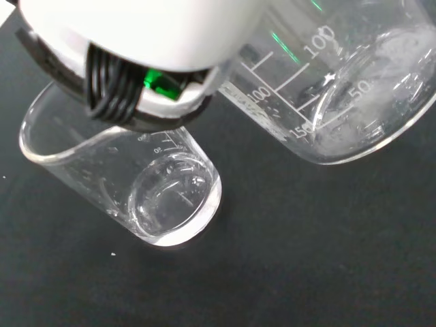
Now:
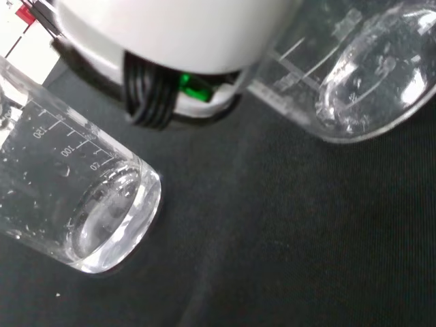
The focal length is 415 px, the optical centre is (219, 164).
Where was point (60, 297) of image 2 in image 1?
[118, 257]
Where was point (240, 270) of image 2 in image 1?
[306, 280]
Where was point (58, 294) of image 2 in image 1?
[114, 254]
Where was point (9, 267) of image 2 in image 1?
[39, 210]
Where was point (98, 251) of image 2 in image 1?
[171, 232]
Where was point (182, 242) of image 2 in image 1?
[248, 242]
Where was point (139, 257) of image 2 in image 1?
[204, 243]
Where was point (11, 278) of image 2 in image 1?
[45, 223]
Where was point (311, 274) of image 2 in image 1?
[368, 299]
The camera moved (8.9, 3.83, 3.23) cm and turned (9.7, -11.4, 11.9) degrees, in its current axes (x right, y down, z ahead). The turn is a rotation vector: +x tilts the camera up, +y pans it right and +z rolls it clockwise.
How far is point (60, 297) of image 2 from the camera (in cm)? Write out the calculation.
In image 1: (118, 257)
Lens distortion: small
With the camera's turn undone = (118, 257) rotated by (-9.7, 11.4, -11.9) degrees = (228, 342)
Disparity in x = 228 - 60 = 168 px
Pixels from centre = 228 - 219 = 9 px
Depth = (focal length × move right - pixels from centre × move ahead) / disparity = (415 × 8.9 - 9 × 3.23) / 168 = (3693.5 - 29.07) / 168 = 3664.43 / 168 = 21.8 cm
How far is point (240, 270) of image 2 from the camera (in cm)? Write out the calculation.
In image 1: (306, 280)
Lens distortion: small
With the camera's turn undone = (306, 280) rotated by (-9.7, 11.4, -11.9) degrees = (440, 339)
Disparity in x = 440 - 240 = 200 px
Pixels from centre = 440 - 219 = 221 px
Depth = (focal length × move right - pixels from centre × move ahead) / disparity = (415 × 8.9 - 221 × 3.23) / 200 = (3693.5 - 713.83) / 200 = 2979.67 / 200 = 14.9 cm
